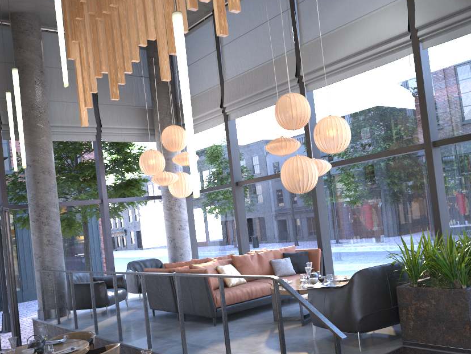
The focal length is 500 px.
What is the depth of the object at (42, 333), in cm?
536.4
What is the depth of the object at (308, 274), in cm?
616.1
